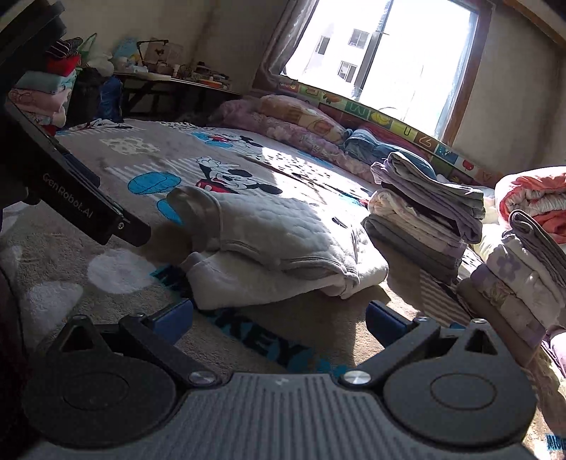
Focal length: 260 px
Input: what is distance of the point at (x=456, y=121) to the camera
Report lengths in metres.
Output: 1.37 metres
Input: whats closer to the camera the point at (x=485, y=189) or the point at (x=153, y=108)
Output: the point at (x=485, y=189)
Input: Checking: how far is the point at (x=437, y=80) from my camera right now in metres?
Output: 1.38 metres
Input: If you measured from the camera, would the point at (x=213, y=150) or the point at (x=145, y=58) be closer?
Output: the point at (x=213, y=150)
